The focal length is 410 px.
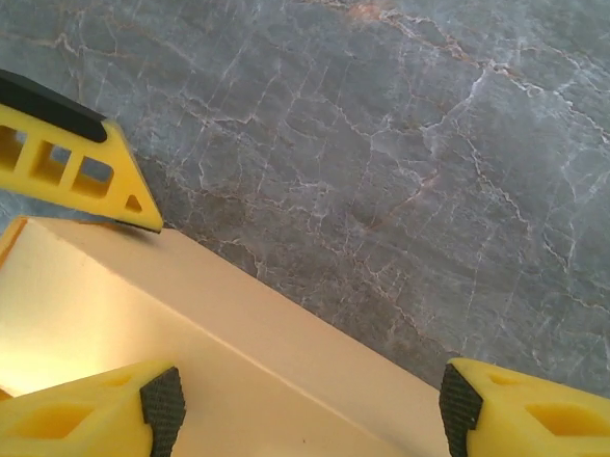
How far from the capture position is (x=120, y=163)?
12.0 centimetres

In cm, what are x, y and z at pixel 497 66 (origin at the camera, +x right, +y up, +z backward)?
(8.8, 7.4, -18.3)

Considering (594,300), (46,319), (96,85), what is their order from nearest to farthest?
(46,319) < (594,300) < (96,85)

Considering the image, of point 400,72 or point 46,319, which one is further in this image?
point 400,72

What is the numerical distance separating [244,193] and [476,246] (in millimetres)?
110

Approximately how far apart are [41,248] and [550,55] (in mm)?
212

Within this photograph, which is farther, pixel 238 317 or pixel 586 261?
pixel 586 261

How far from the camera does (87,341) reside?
10.4 cm

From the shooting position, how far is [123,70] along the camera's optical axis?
20.0 cm

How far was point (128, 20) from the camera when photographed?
0.655ft

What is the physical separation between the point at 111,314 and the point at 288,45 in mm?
147

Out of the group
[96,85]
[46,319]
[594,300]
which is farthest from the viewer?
[96,85]

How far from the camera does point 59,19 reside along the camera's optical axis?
0.666 ft

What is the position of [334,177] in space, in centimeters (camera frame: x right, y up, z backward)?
(1.4, 2.4, -19.0)

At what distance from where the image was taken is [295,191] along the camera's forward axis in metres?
0.192

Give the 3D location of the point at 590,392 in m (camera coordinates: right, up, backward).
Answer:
(0.128, -0.073, -0.180)

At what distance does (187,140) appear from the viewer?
0.647 ft

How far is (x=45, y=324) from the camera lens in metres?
0.106

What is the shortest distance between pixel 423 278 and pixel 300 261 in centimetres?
5.7

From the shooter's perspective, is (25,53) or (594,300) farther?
(25,53)

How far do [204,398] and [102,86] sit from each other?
169 mm

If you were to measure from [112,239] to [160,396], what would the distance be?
2.51 inches

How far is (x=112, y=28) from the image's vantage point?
200mm
